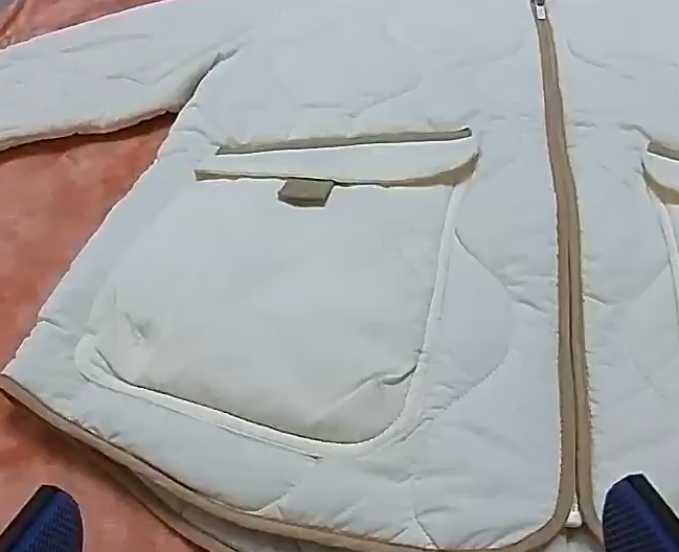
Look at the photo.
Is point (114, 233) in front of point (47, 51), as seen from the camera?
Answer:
Yes.
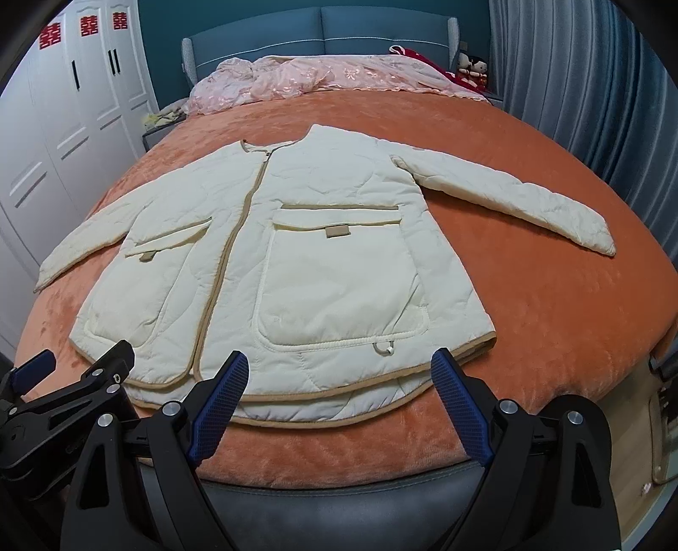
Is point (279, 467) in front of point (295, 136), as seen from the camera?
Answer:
Yes.
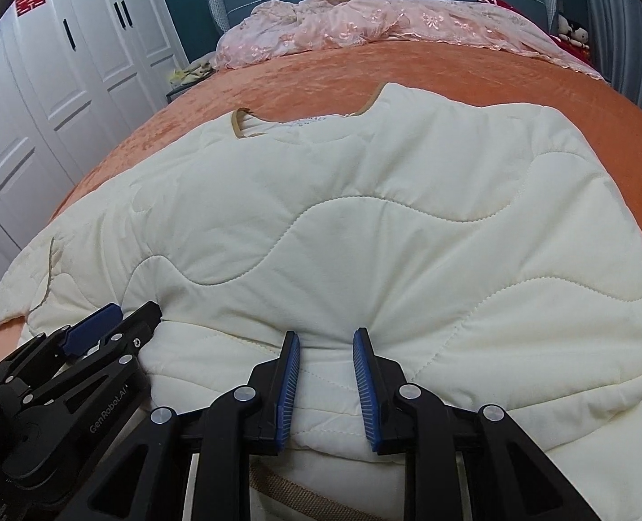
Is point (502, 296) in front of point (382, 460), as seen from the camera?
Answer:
No.
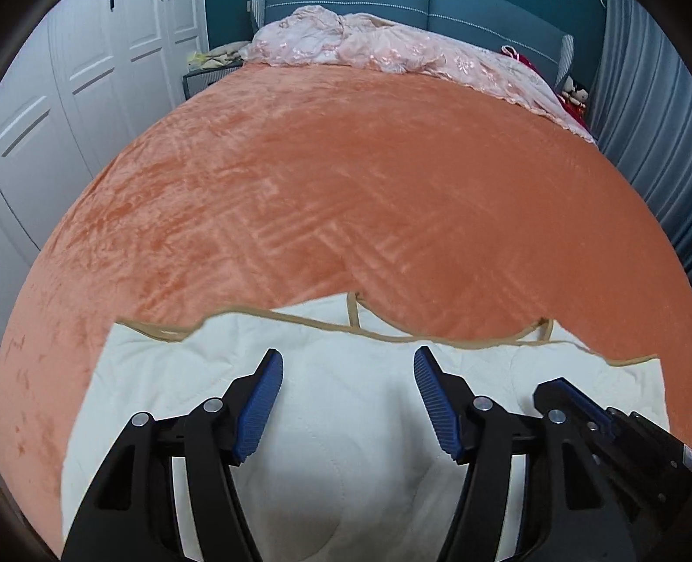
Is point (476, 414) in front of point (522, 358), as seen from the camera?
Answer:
Yes.
